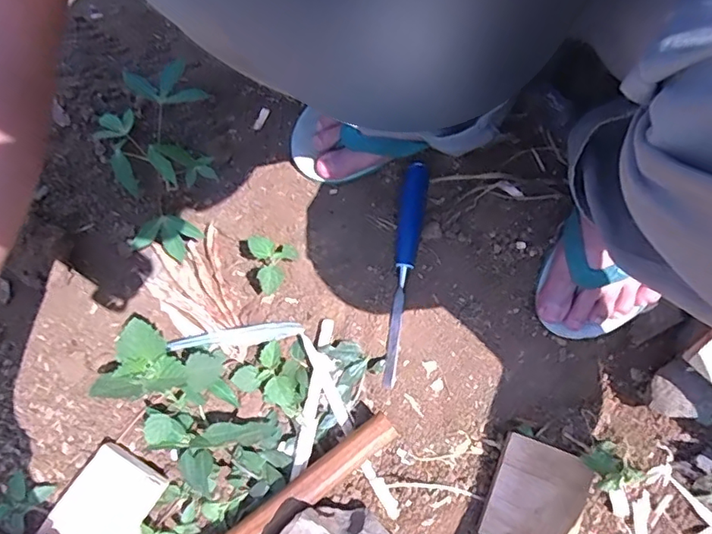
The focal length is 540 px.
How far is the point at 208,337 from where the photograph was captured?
1.644ft

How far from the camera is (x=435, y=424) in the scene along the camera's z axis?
530 millimetres

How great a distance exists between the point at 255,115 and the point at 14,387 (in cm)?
35.0

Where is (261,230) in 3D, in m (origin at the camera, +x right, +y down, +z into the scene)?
(-0.094, -0.036, 0.530)

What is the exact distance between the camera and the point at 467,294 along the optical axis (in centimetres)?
55.6

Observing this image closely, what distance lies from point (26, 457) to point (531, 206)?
551 millimetres

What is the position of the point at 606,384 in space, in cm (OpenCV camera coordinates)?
(25.1, 11.8, 54.5)

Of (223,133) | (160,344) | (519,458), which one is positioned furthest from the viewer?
(223,133)

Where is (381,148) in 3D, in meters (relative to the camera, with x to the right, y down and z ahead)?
(0.026, -0.121, 0.552)

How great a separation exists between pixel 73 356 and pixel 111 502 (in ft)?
0.44

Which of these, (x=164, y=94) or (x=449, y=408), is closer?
(x=164, y=94)

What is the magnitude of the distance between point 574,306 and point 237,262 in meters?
0.33

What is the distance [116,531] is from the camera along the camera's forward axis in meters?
0.47

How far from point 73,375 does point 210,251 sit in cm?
16.9

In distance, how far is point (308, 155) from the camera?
55.6cm

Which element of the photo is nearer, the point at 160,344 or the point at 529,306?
the point at 160,344

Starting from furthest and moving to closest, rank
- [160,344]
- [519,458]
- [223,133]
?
[223,133] → [519,458] → [160,344]

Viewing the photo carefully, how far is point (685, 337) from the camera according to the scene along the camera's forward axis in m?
0.53

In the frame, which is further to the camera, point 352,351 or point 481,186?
point 481,186

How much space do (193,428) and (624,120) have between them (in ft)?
1.51

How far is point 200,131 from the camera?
0.54m

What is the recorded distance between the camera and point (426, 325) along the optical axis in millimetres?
553

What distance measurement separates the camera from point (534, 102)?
59.7cm
